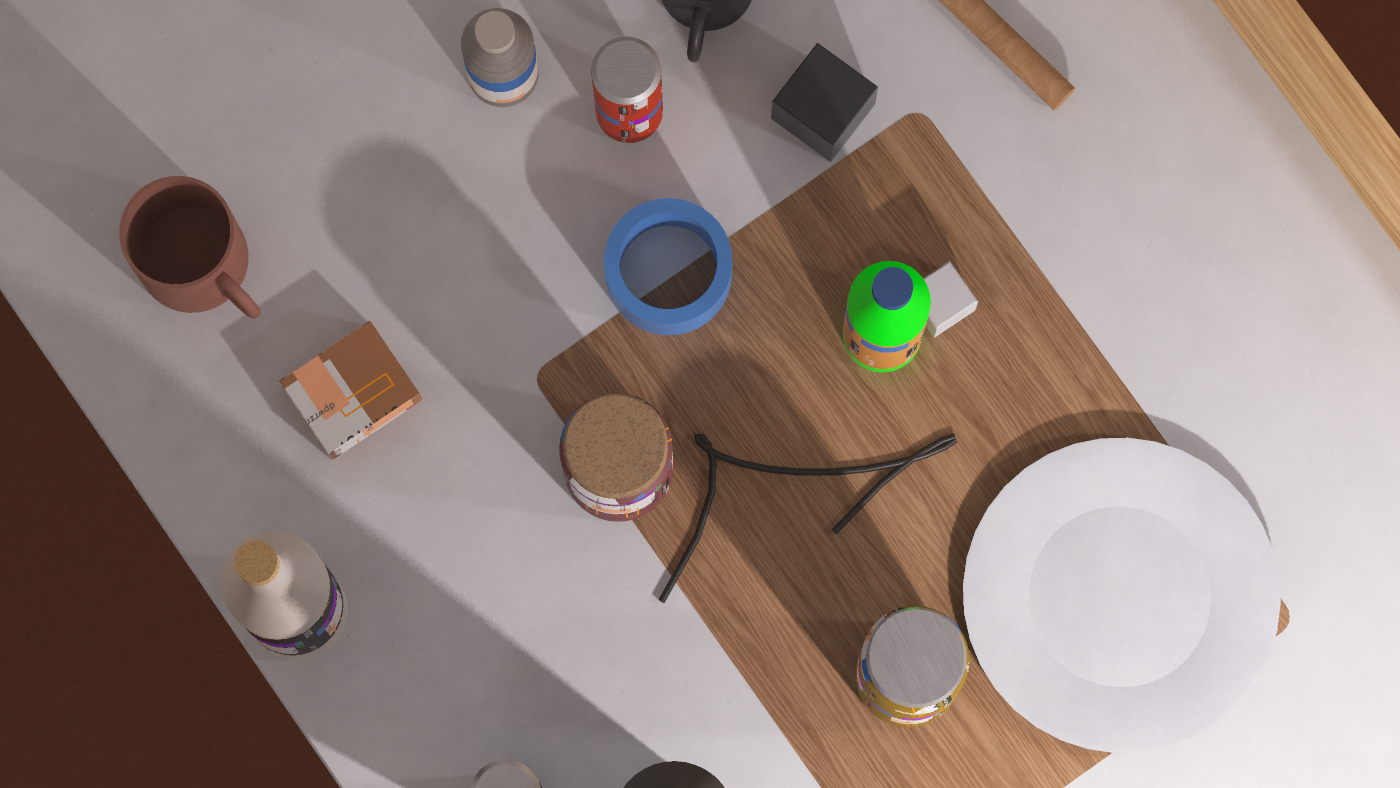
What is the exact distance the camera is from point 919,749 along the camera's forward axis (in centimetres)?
308.5

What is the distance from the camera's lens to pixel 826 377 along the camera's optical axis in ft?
10.284

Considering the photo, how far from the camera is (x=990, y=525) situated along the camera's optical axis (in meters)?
3.098

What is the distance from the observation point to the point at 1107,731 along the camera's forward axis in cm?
307.3

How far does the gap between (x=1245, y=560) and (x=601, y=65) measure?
0.624 metres

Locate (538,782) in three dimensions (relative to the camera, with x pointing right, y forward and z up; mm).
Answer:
(-118, 2952, -285)

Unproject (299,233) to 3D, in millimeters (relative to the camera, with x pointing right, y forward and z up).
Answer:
(-314, 3155, 126)

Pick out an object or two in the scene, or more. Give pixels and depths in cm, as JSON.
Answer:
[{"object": "mug", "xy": [186, 246], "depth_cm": 314.9}]

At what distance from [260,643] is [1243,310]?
80.4cm

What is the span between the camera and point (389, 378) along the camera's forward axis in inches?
122.32

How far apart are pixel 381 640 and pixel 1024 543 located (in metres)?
0.501

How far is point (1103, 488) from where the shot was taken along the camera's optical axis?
3.111 metres

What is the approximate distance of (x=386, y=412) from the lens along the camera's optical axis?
310.2 cm

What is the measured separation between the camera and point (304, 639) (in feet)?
9.791

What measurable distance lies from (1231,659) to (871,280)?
412 millimetres
